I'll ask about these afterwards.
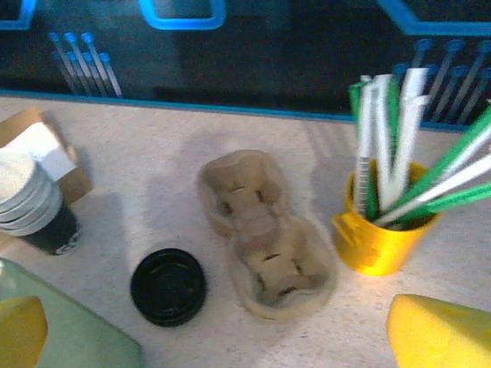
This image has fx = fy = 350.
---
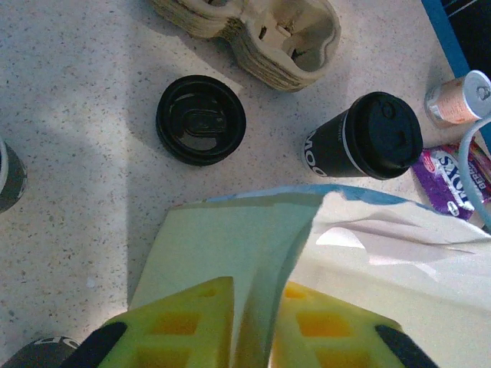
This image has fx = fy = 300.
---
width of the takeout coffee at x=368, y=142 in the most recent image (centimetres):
8.2
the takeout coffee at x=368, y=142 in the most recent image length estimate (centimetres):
11.6
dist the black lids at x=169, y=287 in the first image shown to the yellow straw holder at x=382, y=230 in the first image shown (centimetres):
24.7
